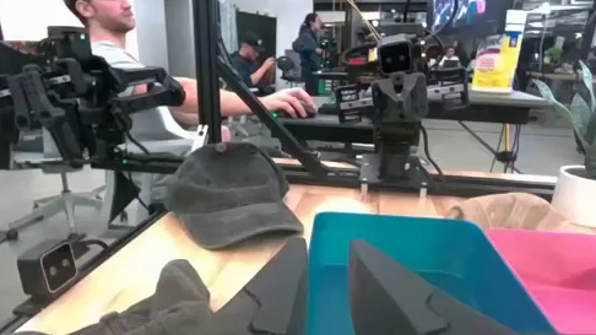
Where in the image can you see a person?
(101, 15)

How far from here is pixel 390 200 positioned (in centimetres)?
70.5

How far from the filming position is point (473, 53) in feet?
3.598

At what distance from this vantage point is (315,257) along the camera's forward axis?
0.468 m

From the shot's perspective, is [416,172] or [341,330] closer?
[341,330]

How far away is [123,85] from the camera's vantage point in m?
0.806

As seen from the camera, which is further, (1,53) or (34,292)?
(1,53)

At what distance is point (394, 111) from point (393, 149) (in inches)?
7.13

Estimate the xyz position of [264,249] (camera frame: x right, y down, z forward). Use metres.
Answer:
(-0.046, 0.112, 0.533)

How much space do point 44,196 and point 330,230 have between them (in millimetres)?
2716

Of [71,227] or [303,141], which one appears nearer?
[303,141]

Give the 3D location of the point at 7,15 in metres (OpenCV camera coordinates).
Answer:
(-2.715, -1.421, 3.727)

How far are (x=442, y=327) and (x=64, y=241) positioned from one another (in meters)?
0.463

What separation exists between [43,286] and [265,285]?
16.87 inches

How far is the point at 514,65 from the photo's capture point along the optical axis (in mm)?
1066

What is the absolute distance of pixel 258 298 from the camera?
68 mm

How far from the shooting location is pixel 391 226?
46.2cm

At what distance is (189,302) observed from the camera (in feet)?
1.130
